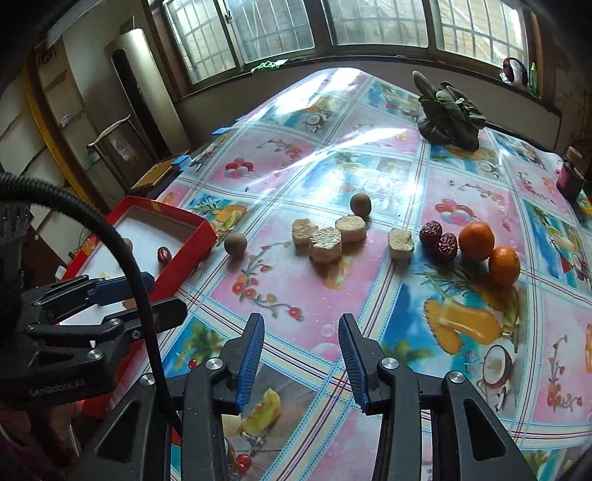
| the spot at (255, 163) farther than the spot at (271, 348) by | 16 centimetres |
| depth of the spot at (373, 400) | 6 centimetres |
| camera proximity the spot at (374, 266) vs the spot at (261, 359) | the spot at (261, 359) |
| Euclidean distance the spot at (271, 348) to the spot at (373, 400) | 11 centimetres |
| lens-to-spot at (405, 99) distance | 36 centimetres |
